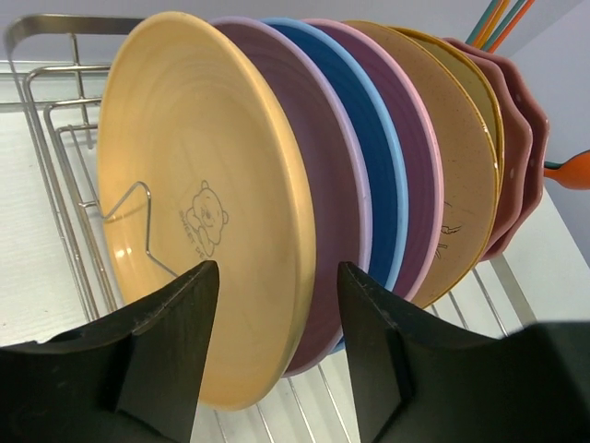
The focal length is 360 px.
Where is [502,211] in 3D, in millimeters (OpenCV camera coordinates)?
(141, -10, 238)

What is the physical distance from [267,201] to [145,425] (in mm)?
96

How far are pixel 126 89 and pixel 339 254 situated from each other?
0.490 feet

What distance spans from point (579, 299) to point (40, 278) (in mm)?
679

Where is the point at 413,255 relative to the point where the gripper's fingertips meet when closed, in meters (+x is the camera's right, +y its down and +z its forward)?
(0.064, -0.004, 0.022)

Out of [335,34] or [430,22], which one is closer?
[335,34]

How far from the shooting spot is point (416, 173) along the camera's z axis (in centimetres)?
16.3

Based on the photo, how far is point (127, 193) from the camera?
234 mm

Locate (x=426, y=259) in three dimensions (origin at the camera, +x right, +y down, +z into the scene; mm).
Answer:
(64, 15, 170)

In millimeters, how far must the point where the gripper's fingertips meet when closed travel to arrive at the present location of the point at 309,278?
29

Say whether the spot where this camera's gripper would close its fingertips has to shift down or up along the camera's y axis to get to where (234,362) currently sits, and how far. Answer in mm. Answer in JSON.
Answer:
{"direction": "down", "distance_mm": 50}

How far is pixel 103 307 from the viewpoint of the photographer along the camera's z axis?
0.26m

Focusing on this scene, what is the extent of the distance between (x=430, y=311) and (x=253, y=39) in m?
0.34

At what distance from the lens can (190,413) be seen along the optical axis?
11.0 centimetres

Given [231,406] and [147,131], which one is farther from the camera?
[147,131]

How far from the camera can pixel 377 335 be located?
84 mm

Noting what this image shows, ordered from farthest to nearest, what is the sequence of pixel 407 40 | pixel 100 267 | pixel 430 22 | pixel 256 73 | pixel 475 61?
pixel 430 22, pixel 100 267, pixel 475 61, pixel 407 40, pixel 256 73

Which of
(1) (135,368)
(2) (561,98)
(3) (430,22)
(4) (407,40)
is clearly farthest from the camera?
(2) (561,98)

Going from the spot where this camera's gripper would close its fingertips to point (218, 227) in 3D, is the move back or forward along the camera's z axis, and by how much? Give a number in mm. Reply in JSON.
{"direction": "forward", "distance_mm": 35}

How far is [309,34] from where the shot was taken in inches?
6.34

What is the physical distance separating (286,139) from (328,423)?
26.8 centimetres

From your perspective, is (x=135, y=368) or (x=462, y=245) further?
(x=462, y=245)

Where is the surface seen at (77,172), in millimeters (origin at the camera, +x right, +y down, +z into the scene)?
(-166, -43, 279)

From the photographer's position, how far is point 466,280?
0.44 meters

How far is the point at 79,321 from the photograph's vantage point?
0.805ft

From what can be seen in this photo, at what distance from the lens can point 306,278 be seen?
4.83 inches

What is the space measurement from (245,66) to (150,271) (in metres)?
0.16
